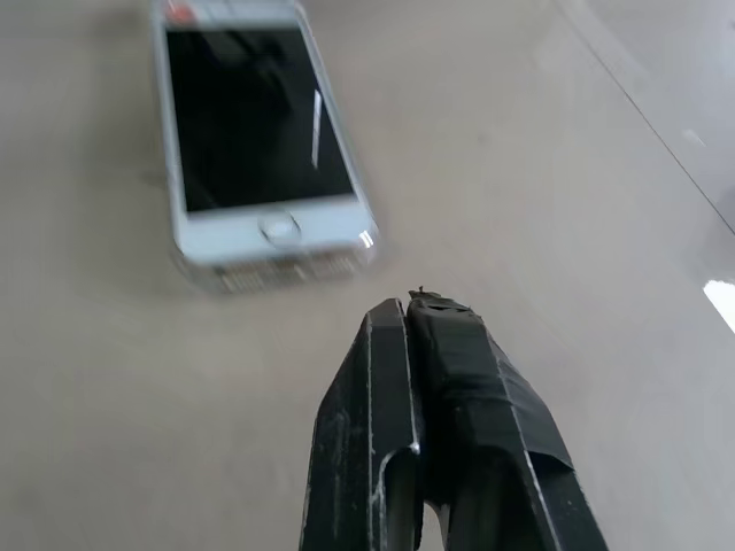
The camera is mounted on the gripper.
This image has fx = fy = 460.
Q: Compared with the point at x=412, y=343, is the point at x=354, y=168 farther from the camera?
A: Yes
Q: At what distance from the camera does the point at x=279, y=280 appear?
A: 14.2 cm
Q: The point at x=245, y=299 — depth?
A: 13.8 cm
Q: how far away is the point at x=525, y=279 from the point at x=385, y=180
A: 6.1 cm
Q: Depth estimate for the point at x=525, y=279, please.
A: 15.7 cm
Q: From where this photo was taken, how far away is the point at x=385, y=180?
A: 16.5 cm
Q: Work out how far the point at x=245, y=299 is from the point at x=665, y=193.
A: 17.8 cm
Q: Estimate how far from the lens the point at x=665, y=193 is.
A: 19.1 cm
